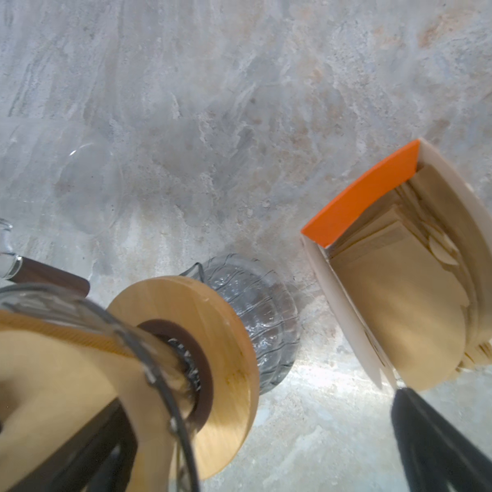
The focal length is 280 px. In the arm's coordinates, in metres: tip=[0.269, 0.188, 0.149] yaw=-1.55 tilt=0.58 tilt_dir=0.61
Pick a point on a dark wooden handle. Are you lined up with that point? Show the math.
Dark wooden handle: at (33, 272)
Spot straight below the gripper: (323, 313)
Offset right in the image ≈ -0.226 m
Offset up in the image ≈ 0.033 m
Image right, in the arm's axes = (cos(yaw), sin(yaw)) = (cos(-1.55), sin(-1.55)) = (0.021, -1.000)
Image up, in the arm's axes = (-sin(yaw), cos(yaw)) = (1.000, 0.021)
Move = offset right × image right + offset up × image up = -0.226 × (0.021, -1.000) + 0.033 × (1.000, 0.021) = (0.028, 0.227) m
Target = tip + move = (0.269, 0.188) + (0.028, 0.227) = (0.297, 0.415) m
Length of the move = √(0.028² + 0.227²) = 0.229 m
Lined up (within 0.02 m)? 0.229 ≥ 0.02, so no
